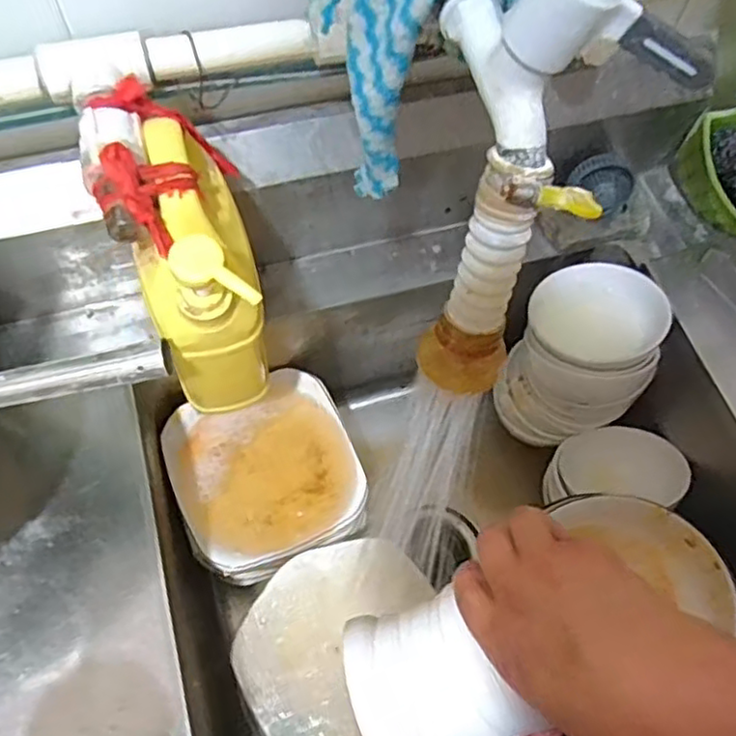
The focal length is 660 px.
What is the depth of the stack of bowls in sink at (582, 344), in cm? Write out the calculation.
Endpoints: (616, 264), (540, 447)
Physical size ~ 20.8 cm
Size in the image = sqrt((616 - 540)**2 + (447 - 264)**2) = 198 px
Distance from the camera = focal length * physical size / size in the image = 660 * 20.8 / 198 = 69.3 cm
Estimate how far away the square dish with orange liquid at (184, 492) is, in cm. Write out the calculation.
Endpoints: (187, 401), (254, 584)
Physical size ~ 19.9 cm
Size in the image = sqrt((254 - 187)**2 + (584 - 401)**2) = 195 px
Distance from the camera = focal length * physical size / size in the image = 660 * 19.9 / 195 = 67.4 cm
